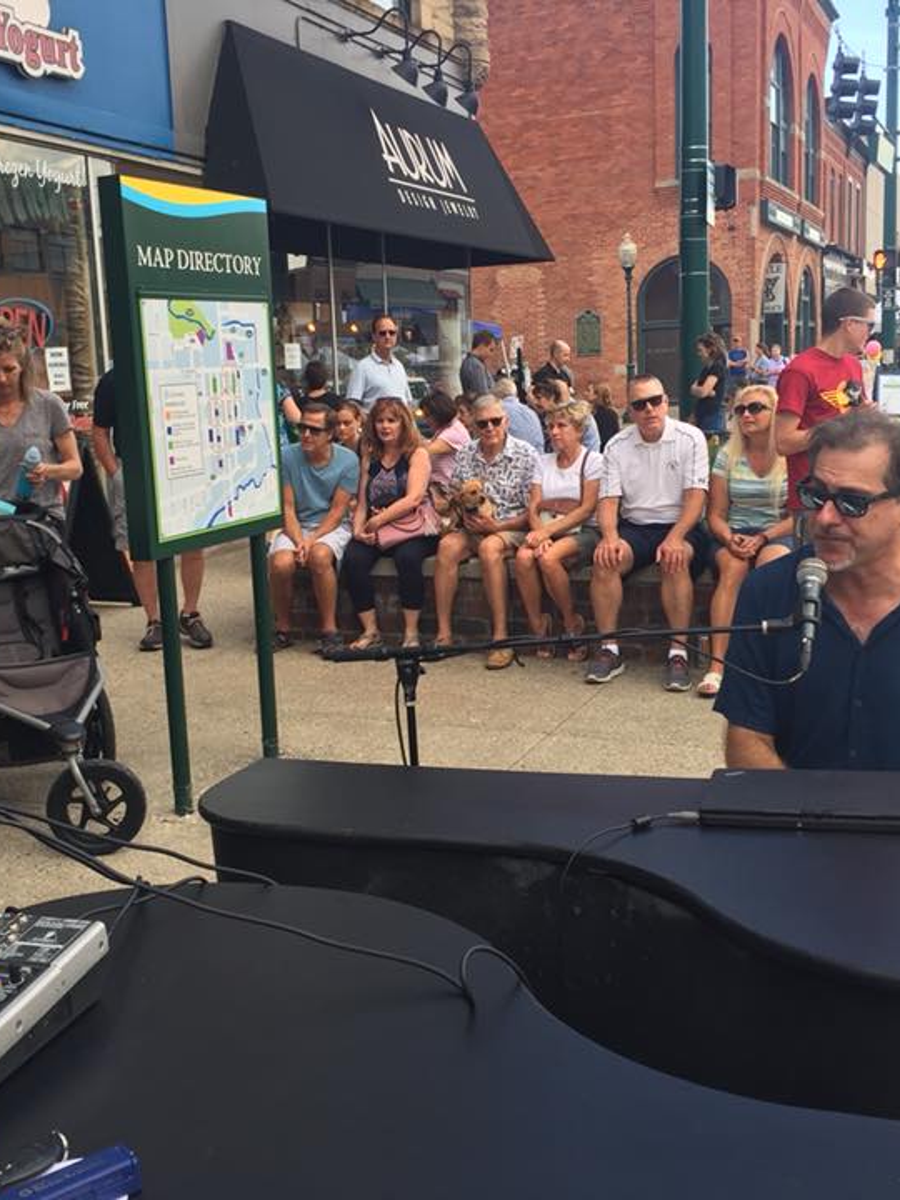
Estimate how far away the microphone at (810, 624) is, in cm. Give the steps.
Edges: (804, 558), (803, 677)
True size across the line of sight ≈ 24.6 cm
Size in pixels = √((804 - 803)² + (677 - 558)²) = 119 px
Focal length ≈ 1350 px
Depth = focal length · true size / size in pixels = 1350 · 24.6 / 119 = 279.1 cm
